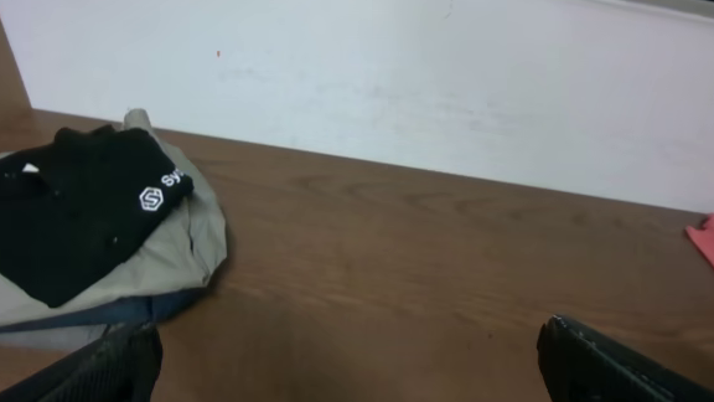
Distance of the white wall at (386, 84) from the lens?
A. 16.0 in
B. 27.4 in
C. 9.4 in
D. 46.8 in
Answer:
B.
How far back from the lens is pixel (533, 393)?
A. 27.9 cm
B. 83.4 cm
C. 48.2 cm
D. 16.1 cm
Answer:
C.
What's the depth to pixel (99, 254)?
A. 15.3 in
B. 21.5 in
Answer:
A.
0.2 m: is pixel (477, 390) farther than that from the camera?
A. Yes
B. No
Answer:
A.
